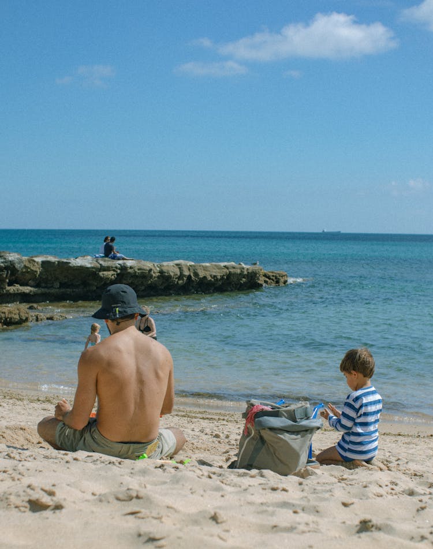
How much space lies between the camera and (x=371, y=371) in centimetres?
460

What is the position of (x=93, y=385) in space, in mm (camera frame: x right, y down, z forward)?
(-887, 798, 3955)

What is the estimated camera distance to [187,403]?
27.7 feet

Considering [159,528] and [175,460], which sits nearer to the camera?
[159,528]

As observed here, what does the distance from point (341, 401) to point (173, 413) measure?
8.76 ft

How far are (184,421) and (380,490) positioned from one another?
381 cm

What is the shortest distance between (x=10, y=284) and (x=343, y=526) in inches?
710

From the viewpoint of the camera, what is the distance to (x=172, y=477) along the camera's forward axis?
3.60 metres

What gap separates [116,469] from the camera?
11.9 ft

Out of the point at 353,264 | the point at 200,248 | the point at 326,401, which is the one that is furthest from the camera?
the point at 200,248

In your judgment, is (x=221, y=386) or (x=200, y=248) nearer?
(x=221, y=386)

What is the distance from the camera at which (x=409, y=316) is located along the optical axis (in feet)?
56.3

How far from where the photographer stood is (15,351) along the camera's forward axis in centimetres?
1168

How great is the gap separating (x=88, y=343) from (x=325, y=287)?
62.5 ft

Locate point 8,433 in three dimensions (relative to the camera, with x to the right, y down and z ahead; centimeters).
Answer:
(-210, 160, 554)

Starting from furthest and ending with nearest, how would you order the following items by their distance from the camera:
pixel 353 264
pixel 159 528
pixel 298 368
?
pixel 353 264 > pixel 298 368 > pixel 159 528

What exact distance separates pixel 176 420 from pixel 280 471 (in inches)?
126

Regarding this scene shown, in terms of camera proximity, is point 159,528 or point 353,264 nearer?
point 159,528

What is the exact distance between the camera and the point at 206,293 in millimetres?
23891

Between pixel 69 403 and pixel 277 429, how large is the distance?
4.83m

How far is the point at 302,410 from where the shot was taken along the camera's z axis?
4340mm

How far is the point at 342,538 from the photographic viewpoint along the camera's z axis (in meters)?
2.76

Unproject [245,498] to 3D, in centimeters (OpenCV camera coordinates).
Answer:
(17, 133, 327)
